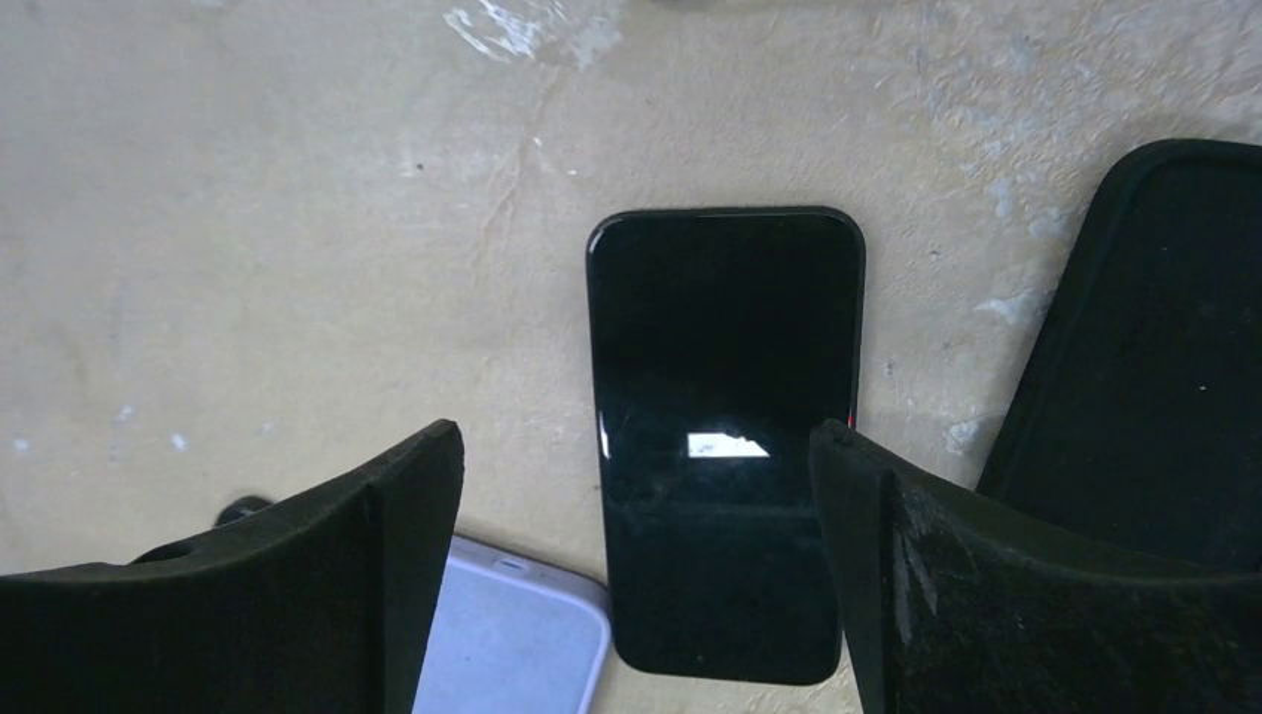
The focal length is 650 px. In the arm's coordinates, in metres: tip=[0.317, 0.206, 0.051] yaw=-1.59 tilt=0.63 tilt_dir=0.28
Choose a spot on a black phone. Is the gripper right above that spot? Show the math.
Black phone: at (725, 286)
Where the gripper would land: (660, 391)
Error right in the image: about 0.017 m
Error up in the image: about 0.029 m
Image right, in the arm's axes = (cos(yaw), sin(yaw)) = (cos(-1.59), sin(-1.59)) = (-0.019, -1.000)
Image up, in the arm's axes = (-sin(yaw), cos(yaw)) = (1.000, -0.019)
Move = error right * image right + error up * image up = 0.017 * (-0.019, -1.000) + 0.029 * (1.000, -0.019) = (0.029, -0.018) m
Goal = tip + move = (0.317, 0.206) + (0.029, -0.018) = (0.346, 0.188) m
Length of the move = sqrt(0.029^2 + (-0.018)^2) = 0.034 m
Lined up (within 0.02 m)? 0.034 >= 0.02, so no
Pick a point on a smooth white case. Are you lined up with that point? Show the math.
Smooth white case: at (518, 635)
Where the gripper would land: (660, 391)
Error right in the image: about -0.050 m
Error up in the image: about -0.096 m
Image right, in the arm's axes = (cos(yaw), sin(yaw)) = (cos(-1.59), sin(-1.59)) = (-0.019, -1.000)
Image up, in the arm's axes = (-sin(yaw), cos(yaw)) = (1.000, -0.019)
Move = error right * image right + error up * image up = -0.050 * (-0.019, -1.000) + (-0.096) * (1.000, -0.019) = (-0.095, 0.052) m
Goal = tip + move = (0.317, 0.206) + (-0.095, 0.052) = (0.222, 0.258) m
Length of the move = sqrt((-0.095)^2 + 0.052^2) = 0.108 m
Lined up (within 0.02 m)? 0.108 >= 0.02, so no
